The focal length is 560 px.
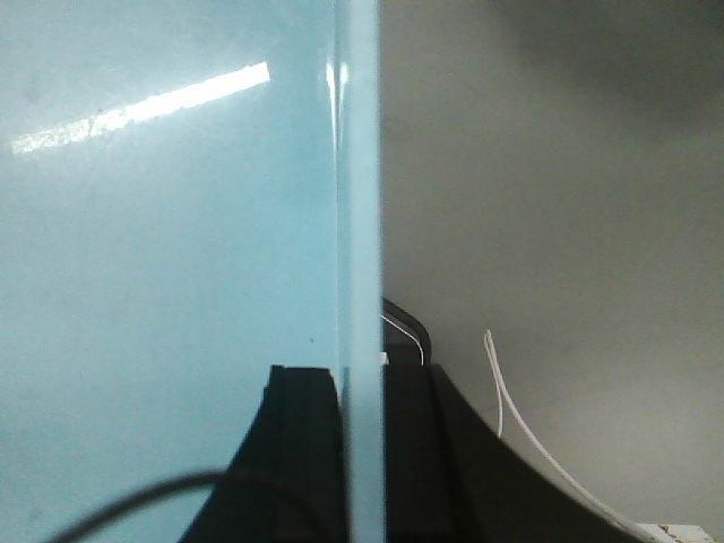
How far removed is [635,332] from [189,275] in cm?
101.2

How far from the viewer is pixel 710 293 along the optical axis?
3.429ft

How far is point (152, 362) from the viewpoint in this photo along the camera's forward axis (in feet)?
0.547

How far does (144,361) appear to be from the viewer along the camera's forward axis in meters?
0.165

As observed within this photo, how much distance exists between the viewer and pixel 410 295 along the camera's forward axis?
46.35 inches

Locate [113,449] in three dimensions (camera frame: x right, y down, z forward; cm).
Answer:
(-7.7, 6.1, 17.3)

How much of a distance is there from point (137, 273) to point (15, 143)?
0.175 feet

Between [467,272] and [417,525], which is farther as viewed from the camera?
[467,272]

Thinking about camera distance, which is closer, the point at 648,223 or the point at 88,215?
the point at 88,215

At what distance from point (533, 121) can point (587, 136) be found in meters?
0.100

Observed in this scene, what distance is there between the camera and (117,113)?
0.162 metres

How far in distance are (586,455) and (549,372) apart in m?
0.178

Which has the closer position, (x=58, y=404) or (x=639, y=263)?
(x=58, y=404)

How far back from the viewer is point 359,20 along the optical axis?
0.410 feet

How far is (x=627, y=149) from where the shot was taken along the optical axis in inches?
39.73

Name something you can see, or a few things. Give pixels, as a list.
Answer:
- thin white cable [519,420]

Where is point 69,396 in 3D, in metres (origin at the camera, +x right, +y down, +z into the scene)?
(-0.086, 0.042, 0.164)

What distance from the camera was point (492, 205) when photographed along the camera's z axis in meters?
1.016
